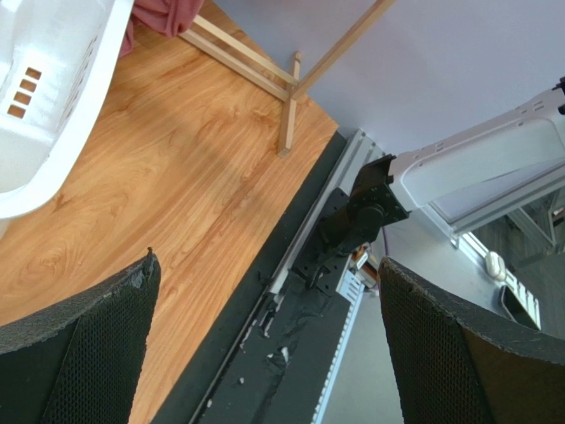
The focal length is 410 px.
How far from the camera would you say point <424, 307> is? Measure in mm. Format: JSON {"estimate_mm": 106}
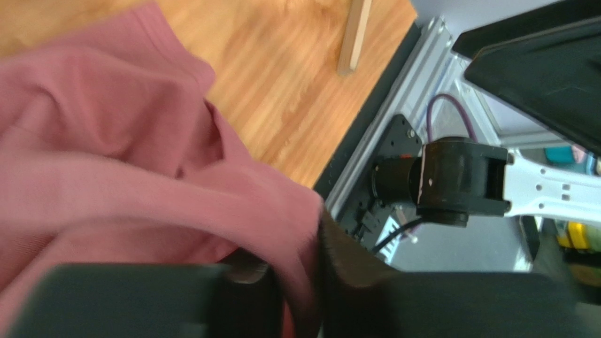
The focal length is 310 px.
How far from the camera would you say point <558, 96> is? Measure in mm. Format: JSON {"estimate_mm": 102}
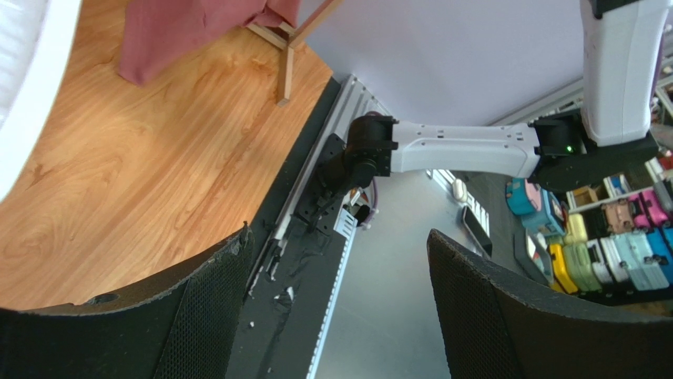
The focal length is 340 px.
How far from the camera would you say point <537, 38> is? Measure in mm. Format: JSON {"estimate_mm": 624}
